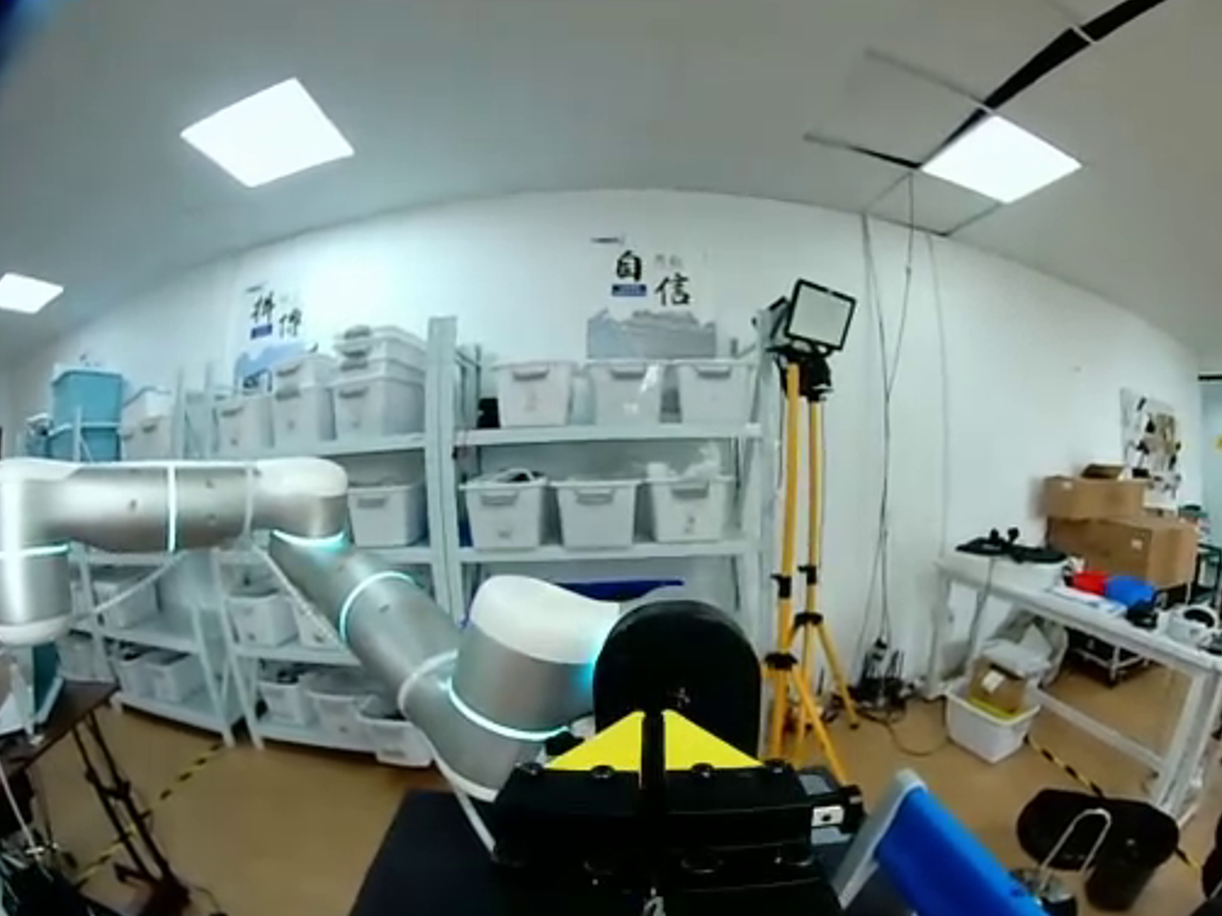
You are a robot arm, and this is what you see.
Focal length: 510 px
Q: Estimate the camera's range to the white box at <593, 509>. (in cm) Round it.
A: 170
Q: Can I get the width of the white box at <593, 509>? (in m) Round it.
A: 0.25
